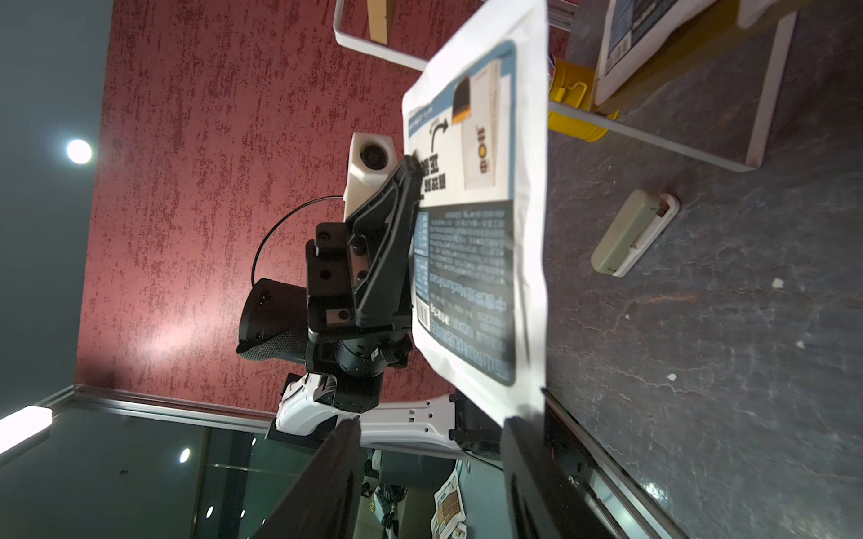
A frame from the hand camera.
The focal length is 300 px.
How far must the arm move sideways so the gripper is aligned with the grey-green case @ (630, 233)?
Right: 229mm.
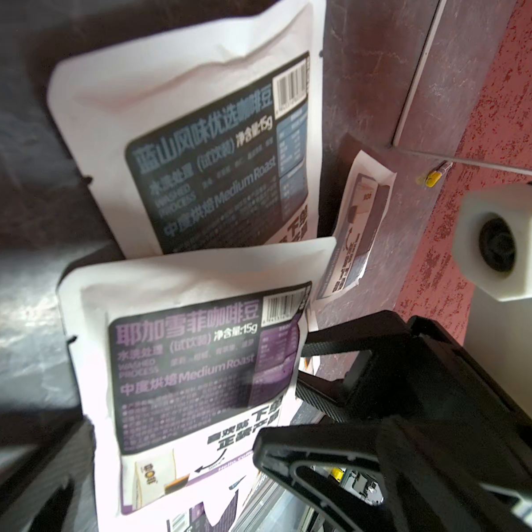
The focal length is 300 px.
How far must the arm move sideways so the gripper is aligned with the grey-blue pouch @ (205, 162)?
Left: 9mm.
